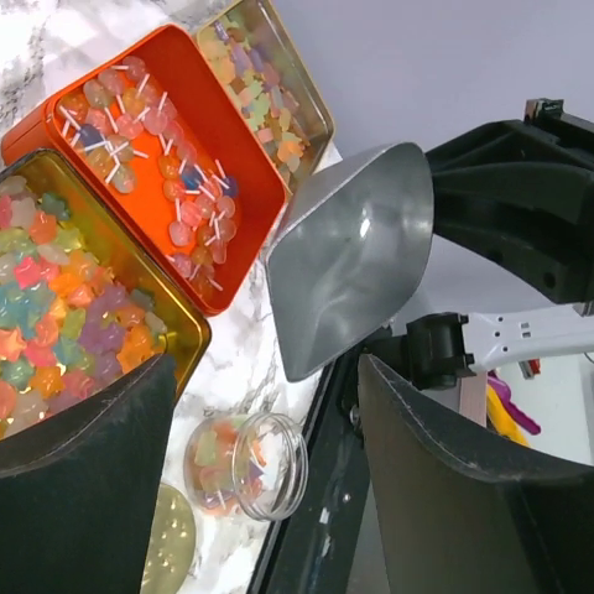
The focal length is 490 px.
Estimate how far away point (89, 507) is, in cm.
8.2
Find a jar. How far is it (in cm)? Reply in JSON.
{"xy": [246, 460], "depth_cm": 38.5}
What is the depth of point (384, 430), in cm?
10.6
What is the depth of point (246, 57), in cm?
55.6
